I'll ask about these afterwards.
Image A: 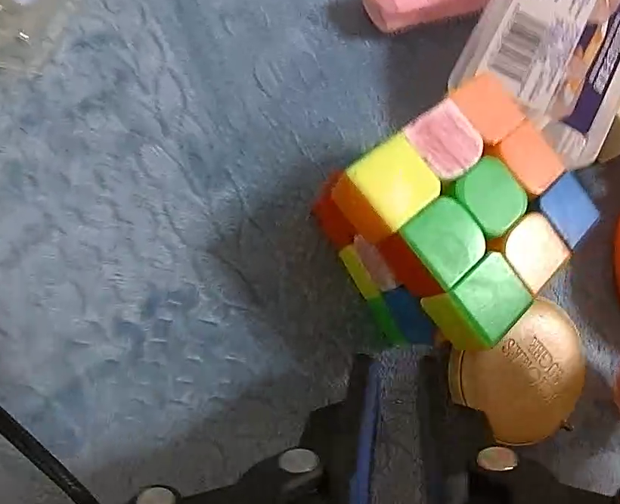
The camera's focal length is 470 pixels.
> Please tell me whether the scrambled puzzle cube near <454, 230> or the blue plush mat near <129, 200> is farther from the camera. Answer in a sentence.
It's the blue plush mat.
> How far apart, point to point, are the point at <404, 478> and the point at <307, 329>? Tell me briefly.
~7 cm
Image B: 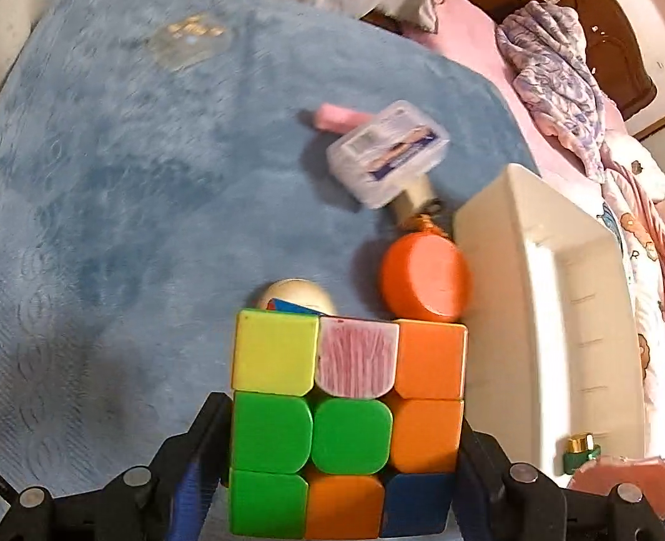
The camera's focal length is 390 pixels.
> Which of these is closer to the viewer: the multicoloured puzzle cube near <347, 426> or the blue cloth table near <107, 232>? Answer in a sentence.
The nearer one is the multicoloured puzzle cube.
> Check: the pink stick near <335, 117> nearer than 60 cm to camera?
yep
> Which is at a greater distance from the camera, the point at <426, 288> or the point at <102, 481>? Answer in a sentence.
The point at <426, 288> is farther.
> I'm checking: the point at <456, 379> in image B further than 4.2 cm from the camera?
yep
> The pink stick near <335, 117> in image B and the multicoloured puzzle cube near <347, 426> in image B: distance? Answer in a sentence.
I'd say 30 cm.
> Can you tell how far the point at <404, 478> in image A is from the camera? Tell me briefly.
Approximately 16 cm.
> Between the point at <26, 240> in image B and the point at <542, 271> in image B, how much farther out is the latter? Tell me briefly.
24 cm more distance.
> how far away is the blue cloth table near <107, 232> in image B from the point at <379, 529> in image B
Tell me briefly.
24 cm
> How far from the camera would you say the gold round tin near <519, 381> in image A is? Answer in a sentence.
I'd estimate 15 cm.
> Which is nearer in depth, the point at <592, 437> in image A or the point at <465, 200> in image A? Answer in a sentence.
The point at <465, 200> in image A is closest.
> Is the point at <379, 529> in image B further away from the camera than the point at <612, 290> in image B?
nope
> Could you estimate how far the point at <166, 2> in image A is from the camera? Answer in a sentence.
That's 18 cm.
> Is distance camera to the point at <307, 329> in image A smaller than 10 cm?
nope
